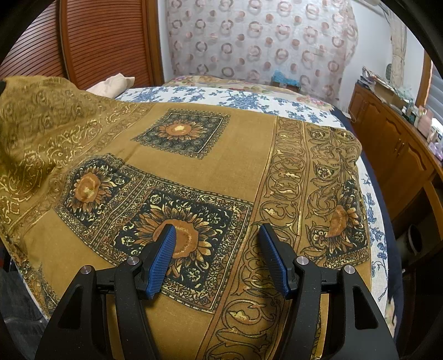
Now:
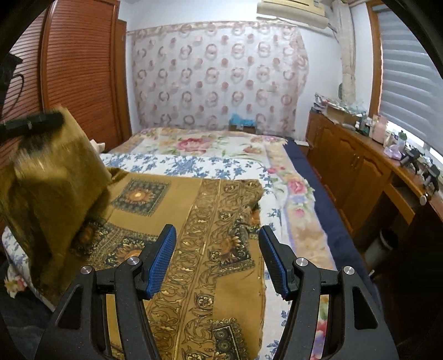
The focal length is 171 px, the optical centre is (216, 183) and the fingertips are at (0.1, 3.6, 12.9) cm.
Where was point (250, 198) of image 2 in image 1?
[354, 152]
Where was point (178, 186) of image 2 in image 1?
[242, 122]
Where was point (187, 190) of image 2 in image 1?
[256, 127]
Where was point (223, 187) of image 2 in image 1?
[308, 132]
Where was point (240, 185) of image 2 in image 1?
[331, 133]
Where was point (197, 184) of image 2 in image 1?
[270, 122]
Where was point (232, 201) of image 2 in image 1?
[326, 152]
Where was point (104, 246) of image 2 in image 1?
[116, 210]
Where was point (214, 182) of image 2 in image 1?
[294, 122]
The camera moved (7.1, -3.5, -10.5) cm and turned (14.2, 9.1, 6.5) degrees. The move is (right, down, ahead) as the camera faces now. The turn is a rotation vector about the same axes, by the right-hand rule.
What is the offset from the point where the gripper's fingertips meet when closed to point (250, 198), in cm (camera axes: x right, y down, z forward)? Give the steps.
Same point in image 1: (354, 152)
Lens distortion: too large to triangulate
Depth ≈ 27.6 cm
Right of the camera = (x − centre x) × depth / focal length = (250 − 216) × 27.6 / 171 = 5.5 cm
Down from the camera = (y − centre y) × depth / focal length = (198 − 183) × 27.6 / 171 = 2.4 cm
From the fingertips = (right, down, depth) − fingertips = (5.5, 2.4, 27.6) − (0.1, 3.6, 12.9) = (5.4, -1.2, 14.7) cm
Between the fingers? no
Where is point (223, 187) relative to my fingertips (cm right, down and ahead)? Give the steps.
Same point in image 1: (308, 132)
Lens distortion: too large to triangulate
Depth ≈ 33.3 cm
Right of the camera ≈ 1.2 cm
Down from the camera ≈ 0.7 cm
From the fingertips = (right, down, depth) − fingertips = (1.2, 0.7, 33.3) − (0.1, 3.6, 12.9) = (1.1, -2.9, 20.4) cm
Between the fingers? no
